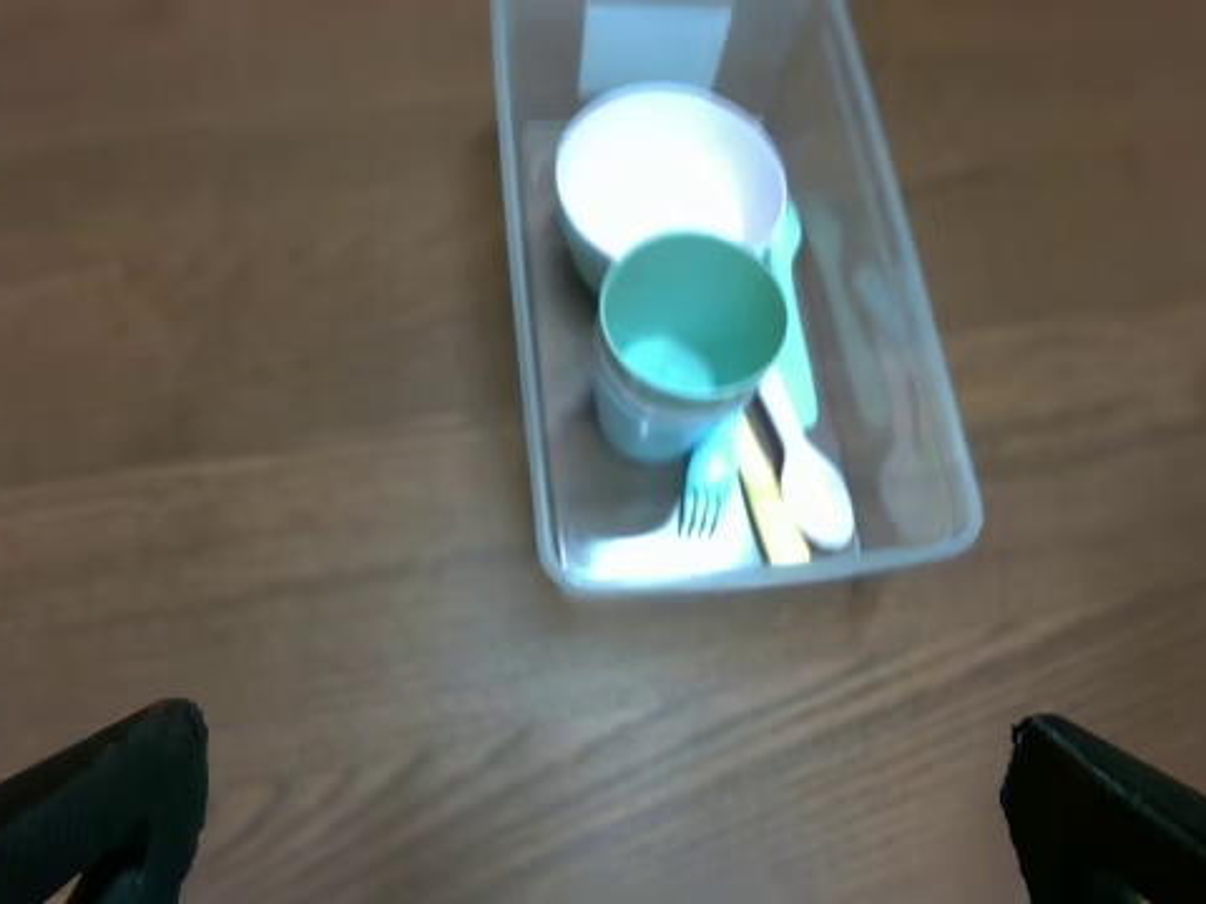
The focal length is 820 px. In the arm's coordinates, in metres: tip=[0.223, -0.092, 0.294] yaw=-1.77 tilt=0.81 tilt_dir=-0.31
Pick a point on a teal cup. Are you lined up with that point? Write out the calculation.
Teal cup: pixel (692, 297)
Going straight down, the gripper lands at: (535, 747)
Error right in the image ≈ 0.059 m
Error up in the image ≈ 0.191 m
Image right, in the arm's axes = (cos(yaw), sin(yaw)) = (cos(-1.77), sin(-1.77)) = (-0.198, -0.980)
Image up, in the arm's axes = (-sin(yaw), cos(yaw)) = (0.980, -0.198)
Move = error right × image right + error up × image up = 0.059 × (-0.198, -0.980) + 0.191 × (0.980, -0.198) = (0.175, -0.096) m
Target = tip + move = (0.223, -0.092) + (0.175, -0.096) = (0.398, -0.188) m
Distance to move = √(0.175² + (-0.096)²) = 0.200 m
Lined up (within 0.02 m)? 0.200 ≥ 0.02, so no
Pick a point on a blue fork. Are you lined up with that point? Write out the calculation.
Blue fork: pixel (714, 465)
Going straight down, the gripper lands at: (535, 747)
Error right in the image ≈ 0.087 m
Error up in the image ≈ 0.140 m
Image right, in the arm's axes = (cos(yaw), sin(yaw)) = (cos(-1.77), sin(-1.77)) = (-0.198, -0.980)
Image up, in the arm's axes = (-sin(yaw), cos(yaw)) = (0.980, -0.198)
Move = error right × image right + error up × image up = 0.087 × (-0.198, -0.980) + 0.140 × (0.980, -0.198) = (0.120, -0.113) m
Target = tip + move = (0.223, -0.092) + (0.120, -0.113) = (0.343, -0.205) m
Distance to move = √(0.120² + (-0.113)²) = 0.165 m
Lined up (within 0.02 m)? 0.165 ≥ 0.02, so no
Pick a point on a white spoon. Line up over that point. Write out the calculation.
White spoon: pixel (807, 480)
Going straight down, the gripper lands at: (535, 747)
Error right in the image ≈ 0.138 m
Error up in the image ≈ 0.134 m
Image right, in the arm's axes = (cos(yaw), sin(yaw)) = (cos(-1.77), sin(-1.77)) = (-0.198, -0.980)
Image up, in the arm's axes = (-sin(yaw), cos(yaw)) = (0.980, -0.198)
Move = error right × image right + error up × image up = 0.138 × (-0.198, -0.980) + 0.134 × (0.980, -0.198) = (0.104, -0.162) m
Target = tip + move = (0.223, -0.092) + (0.104, -0.162) = (0.327, -0.254) m
Distance to move = √(0.104² + (-0.162)²) = 0.193 m
Lined up to begin with (within 0.02 m)? 0.193 ≥ 0.02, so no
